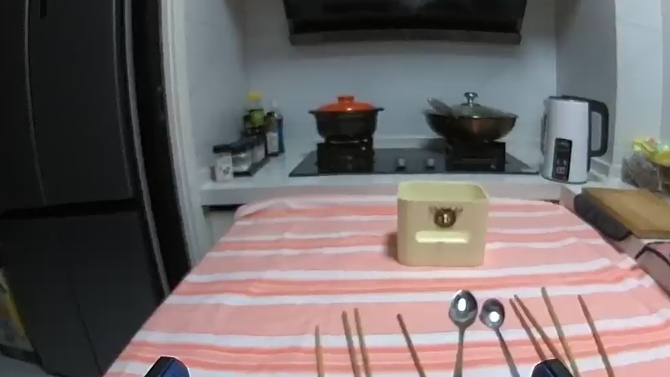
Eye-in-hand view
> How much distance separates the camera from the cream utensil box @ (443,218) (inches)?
approximately 26.9 in
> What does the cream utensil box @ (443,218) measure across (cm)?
approximately 15.7 cm
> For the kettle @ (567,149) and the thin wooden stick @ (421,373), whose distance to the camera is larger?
the kettle
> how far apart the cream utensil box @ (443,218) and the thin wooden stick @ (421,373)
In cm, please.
approximately 30.7 cm
